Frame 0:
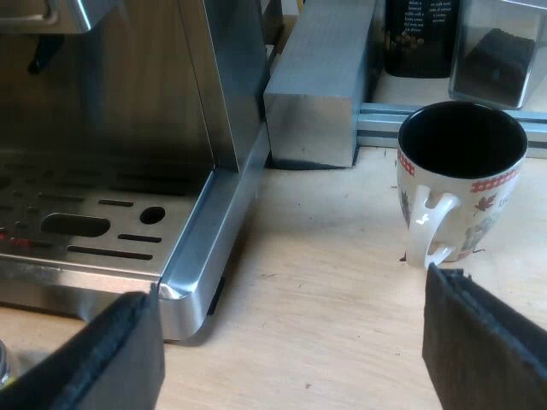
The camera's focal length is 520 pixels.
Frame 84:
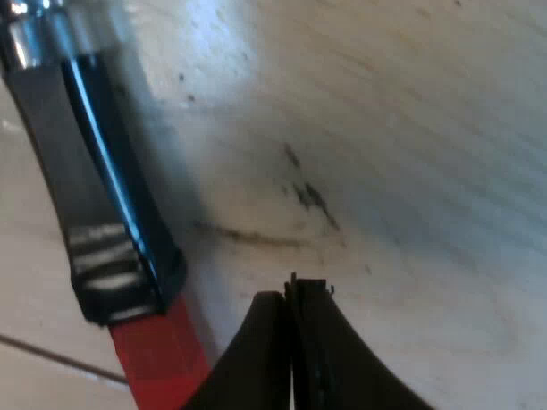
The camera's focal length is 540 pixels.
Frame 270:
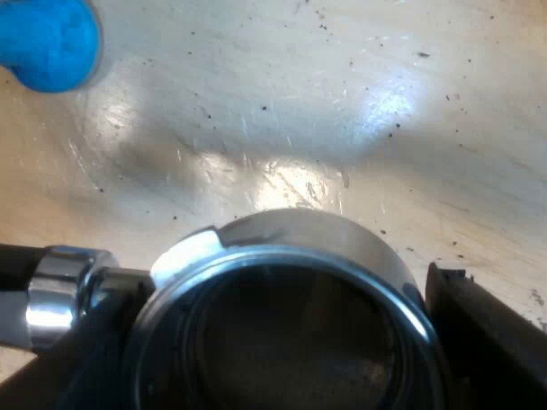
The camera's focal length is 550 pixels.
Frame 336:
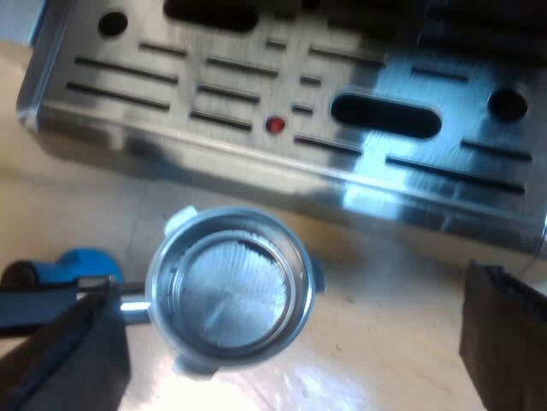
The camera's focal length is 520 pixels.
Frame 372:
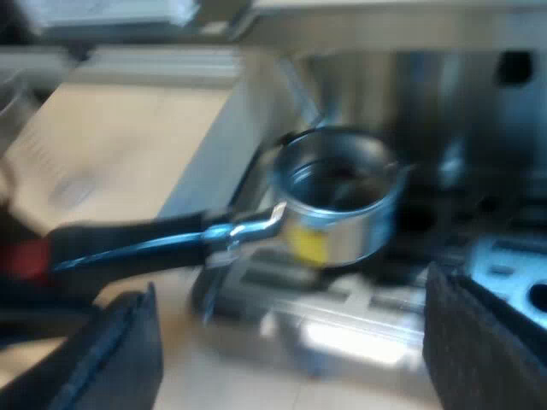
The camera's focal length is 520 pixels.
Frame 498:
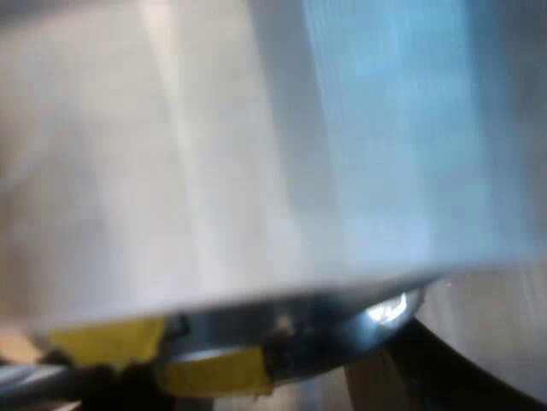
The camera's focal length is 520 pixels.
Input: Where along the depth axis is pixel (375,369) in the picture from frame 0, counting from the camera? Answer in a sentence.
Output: Pixel (375,369) in the picture from frame 0 sits about 13.6 inches away.
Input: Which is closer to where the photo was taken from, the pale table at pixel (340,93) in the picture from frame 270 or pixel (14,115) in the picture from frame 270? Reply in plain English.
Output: The pale table at pixel (340,93) in the picture from frame 270, by the look of it.
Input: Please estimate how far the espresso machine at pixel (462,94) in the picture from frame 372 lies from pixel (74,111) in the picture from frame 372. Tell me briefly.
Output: Close to 17.7 inches.
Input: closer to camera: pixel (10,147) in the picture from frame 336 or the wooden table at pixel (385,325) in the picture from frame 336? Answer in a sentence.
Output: The wooden table at pixel (385,325) in the picture from frame 336 sits closer.
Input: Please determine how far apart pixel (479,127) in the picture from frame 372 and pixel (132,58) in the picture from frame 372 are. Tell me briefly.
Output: Roughly 16.4 inches in a straight line.
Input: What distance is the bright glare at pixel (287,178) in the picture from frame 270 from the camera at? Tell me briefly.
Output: Estimated at 9.5 inches.
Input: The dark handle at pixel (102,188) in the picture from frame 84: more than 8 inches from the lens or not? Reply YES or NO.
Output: NO.
